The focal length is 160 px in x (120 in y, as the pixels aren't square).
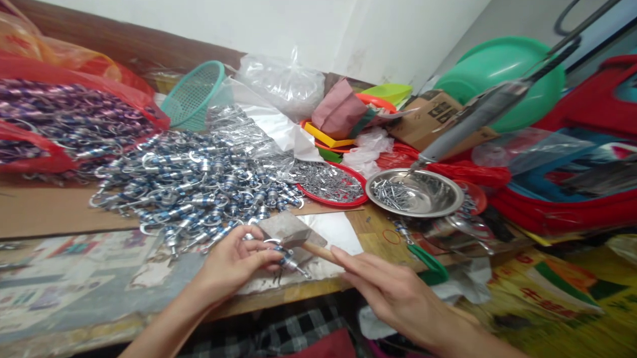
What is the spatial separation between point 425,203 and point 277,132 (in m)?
0.48

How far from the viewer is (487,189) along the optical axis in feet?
1.78

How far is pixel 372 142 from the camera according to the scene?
48.0cm

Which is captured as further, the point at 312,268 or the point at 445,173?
the point at 445,173

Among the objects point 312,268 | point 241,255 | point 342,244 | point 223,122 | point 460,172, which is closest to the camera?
point 241,255

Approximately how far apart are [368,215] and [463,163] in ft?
1.39

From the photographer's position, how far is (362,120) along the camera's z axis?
0.43m

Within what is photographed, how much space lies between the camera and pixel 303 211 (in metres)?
0.36

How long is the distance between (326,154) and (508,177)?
1.693 ft

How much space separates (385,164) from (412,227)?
0.26 m

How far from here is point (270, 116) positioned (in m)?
0.44

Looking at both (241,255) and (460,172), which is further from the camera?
(460,172)

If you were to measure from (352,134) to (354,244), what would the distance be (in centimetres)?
39.8

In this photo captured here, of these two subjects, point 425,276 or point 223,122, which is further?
point 223,122

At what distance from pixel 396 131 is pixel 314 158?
287mm

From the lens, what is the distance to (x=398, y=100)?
61.5cm

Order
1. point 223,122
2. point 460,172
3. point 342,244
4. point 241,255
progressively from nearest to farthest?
point 241,255, point 342,244, point 223,122, point 460,172

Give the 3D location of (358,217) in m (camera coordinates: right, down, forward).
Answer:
(0.097, 0.127, 0.402)

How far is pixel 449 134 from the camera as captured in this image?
0.28 metres

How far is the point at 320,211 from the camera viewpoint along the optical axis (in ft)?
1.23

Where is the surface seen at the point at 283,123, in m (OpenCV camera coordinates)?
(-0.103, -0.214, 0.458)

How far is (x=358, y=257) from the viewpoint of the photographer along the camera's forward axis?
19.1cm

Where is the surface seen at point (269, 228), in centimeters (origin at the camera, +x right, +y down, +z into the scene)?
(-8.1, 10.9, 25.7)
